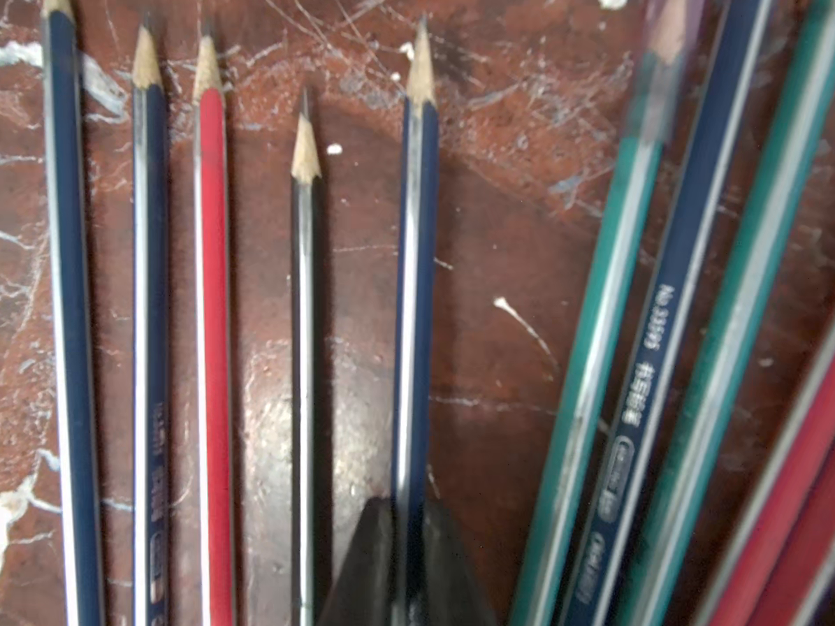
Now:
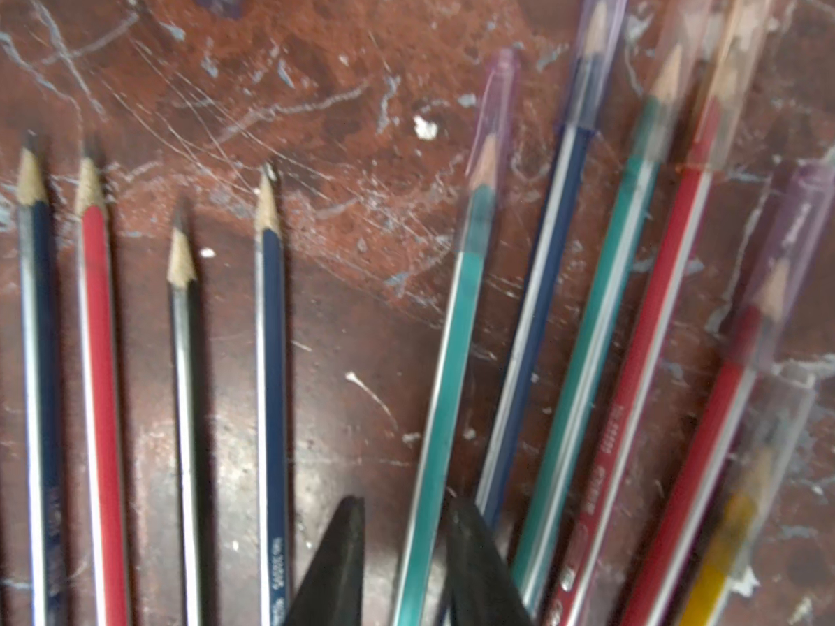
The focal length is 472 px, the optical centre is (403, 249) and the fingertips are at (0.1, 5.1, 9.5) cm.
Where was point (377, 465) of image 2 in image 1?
[530, 414]
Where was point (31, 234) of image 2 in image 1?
[145, 120]
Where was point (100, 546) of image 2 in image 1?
[205, 470]
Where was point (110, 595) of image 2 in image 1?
[214, 526]
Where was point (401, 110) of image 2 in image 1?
out of view
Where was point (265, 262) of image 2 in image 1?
[423, 140]
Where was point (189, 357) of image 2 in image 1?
[312, 264]
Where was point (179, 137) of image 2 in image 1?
[308, 15]
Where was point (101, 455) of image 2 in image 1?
[210, 368]
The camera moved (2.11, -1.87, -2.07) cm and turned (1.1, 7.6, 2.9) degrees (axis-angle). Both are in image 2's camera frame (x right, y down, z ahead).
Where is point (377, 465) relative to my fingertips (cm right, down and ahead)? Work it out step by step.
Match in image 1: (530, 414)
Lens distortion: small
Without the rotation = (530, 414) rotated by (-1.1, -7.6, -2.9) degrees = (474, 415)
Shift in x = 474 − 377 = 97 px
Pixels from centre = 474 − 403 = 71 px
Depth = (focal length × move right − pixels from centre × move ahead) ÷ shift = (472 × 2.11 − 71 × (-2.07)) ÷ 97 = (995.92 − (-146.97)) ÷ 97 = 1142.89 ÷ 97 = 11.8 cm
Right of the camera ≈ -0.6 cm
Down from the camera ≈ 5.0 cm
From the fingertips = (right, down, depth) − fingertips = (-0.6, 5.0, 11.8) − (0.1, 5.1, 9.5) = (-0.7, -0.1, 2.3) cm
Would the fingertips close on that exact spot? no
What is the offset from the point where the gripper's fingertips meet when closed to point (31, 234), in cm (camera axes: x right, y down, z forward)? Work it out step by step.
Match in image 1: (145, 120)
Lens distortion: small
Without the rotation = (145, 120) rotated by (-1.1, -7.6, -2.9) degrees = (52, 135)
Shift in y = 135 − 234 = -99 px
Pixels from centre = 135 − 249 = -114 px
Depth = (focal length × move down − pixels from centre × move ahead) ÷ shift = (472 × (-1.87) − (-114) × (-2.07)) ÷ (-99) = (-882.64 − 235.98) ÷ (-99) = -1118.62 ÷ (-99) = 11.3 cm
Right of the camera = (x − centre x) × depth ÷ focal length = (31 − 403) × 11.3 ÷ 472 = -8.9 cm
Down from the camera = (y − centre y) × depth ÷ focal length = (234 − 249) × 11.3 ÷ 472 = -0.4 cm
From the fingertips = (right, down, depth) − fingertips = (-8.9, -0.4, 11.3) − (0.1, 5.1, 9.5) = (-9.0, -5.5, 1.8) cm
Would the fingertips close on that exact spot? no
